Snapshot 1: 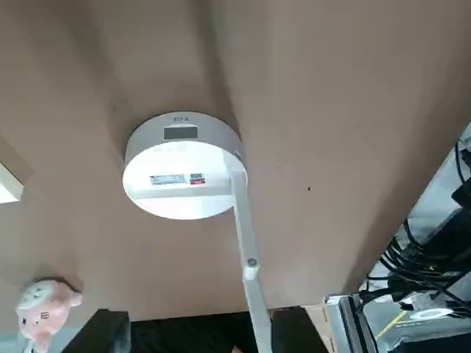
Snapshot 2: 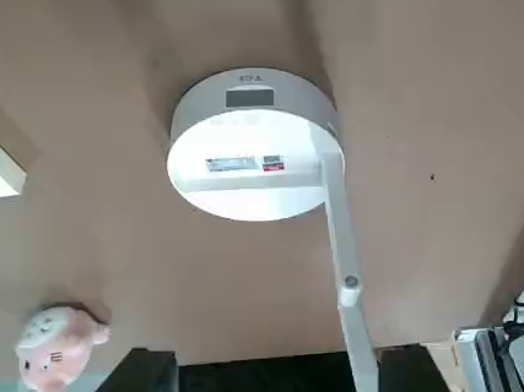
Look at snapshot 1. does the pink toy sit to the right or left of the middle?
Left.

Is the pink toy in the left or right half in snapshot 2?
Left.

